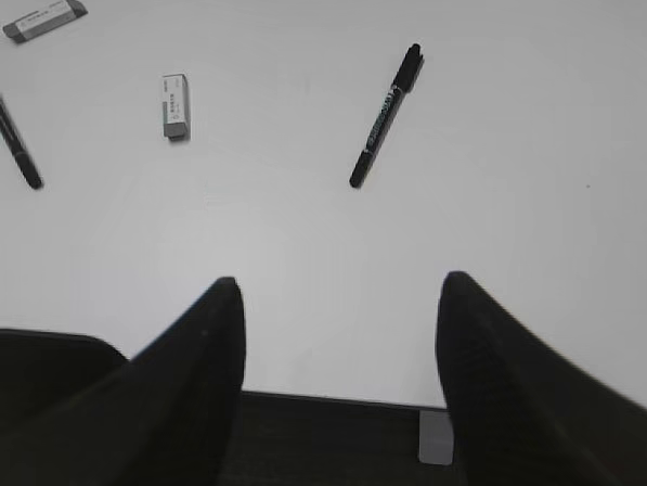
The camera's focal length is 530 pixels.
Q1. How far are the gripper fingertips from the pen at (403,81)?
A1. 31.1 centimeters

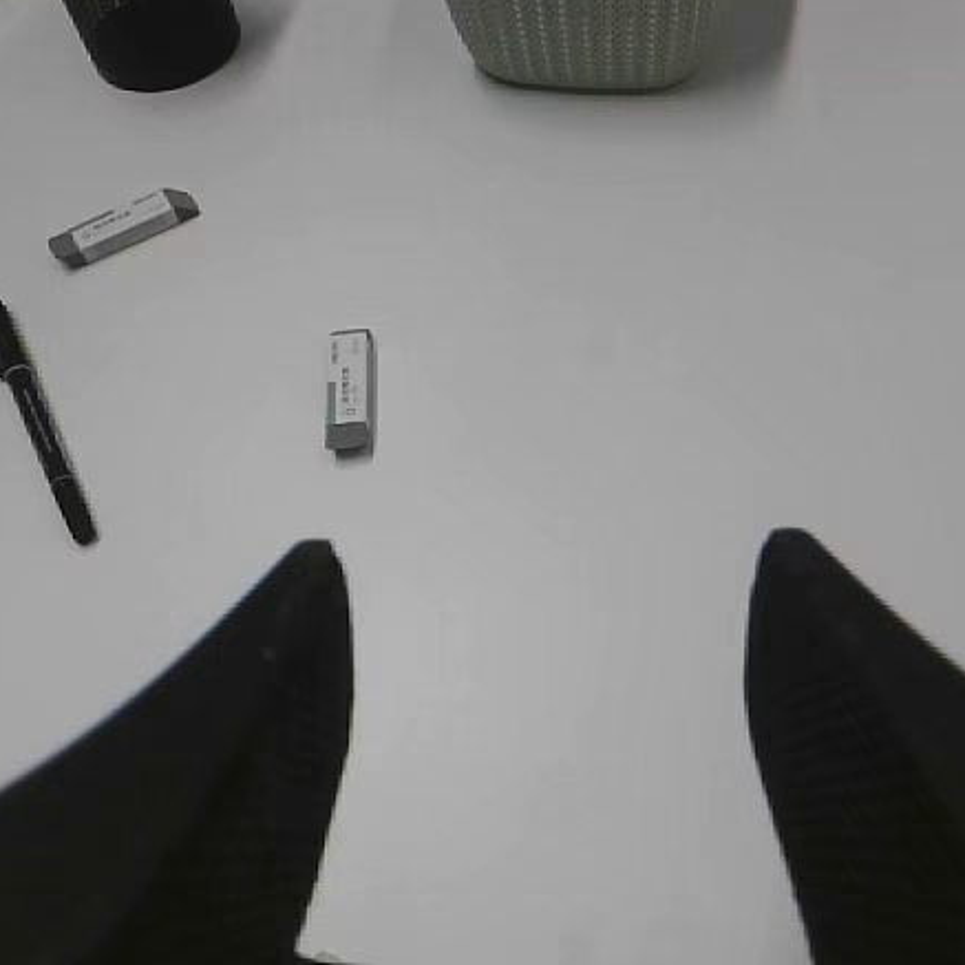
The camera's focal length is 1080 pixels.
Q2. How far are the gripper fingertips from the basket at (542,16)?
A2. 41.3 centimeters

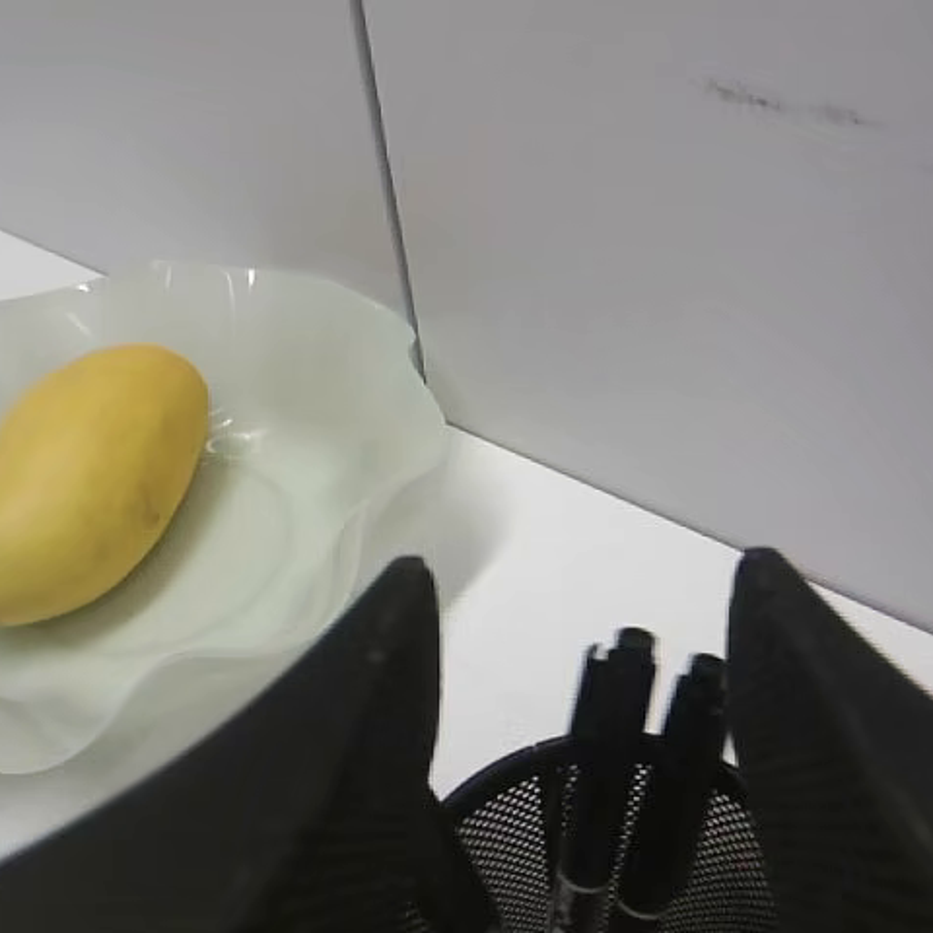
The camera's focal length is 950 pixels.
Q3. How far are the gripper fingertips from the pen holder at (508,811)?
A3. 6.8 centimeters

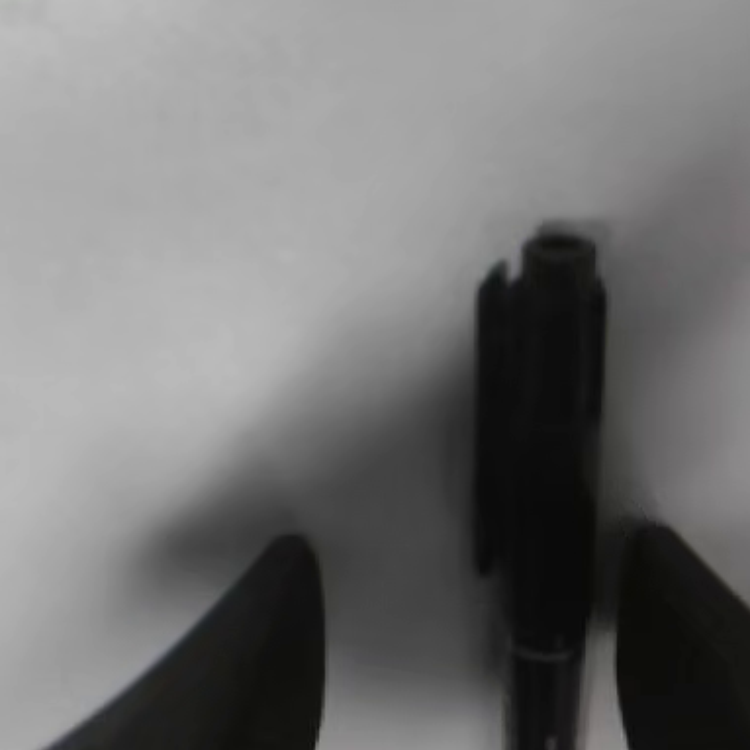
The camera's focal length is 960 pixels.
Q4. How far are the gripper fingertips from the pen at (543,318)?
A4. 4.2 centimeters

